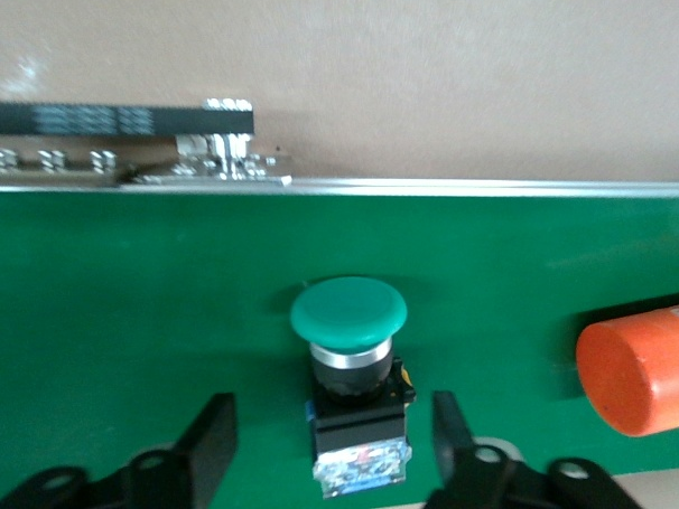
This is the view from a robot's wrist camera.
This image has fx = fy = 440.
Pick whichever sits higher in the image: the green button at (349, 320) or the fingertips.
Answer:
The green button at (349, 320)
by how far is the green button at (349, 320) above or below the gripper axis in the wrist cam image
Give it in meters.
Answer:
Up by 0.038 m
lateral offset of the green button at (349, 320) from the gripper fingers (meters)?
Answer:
Right by 0.006 m
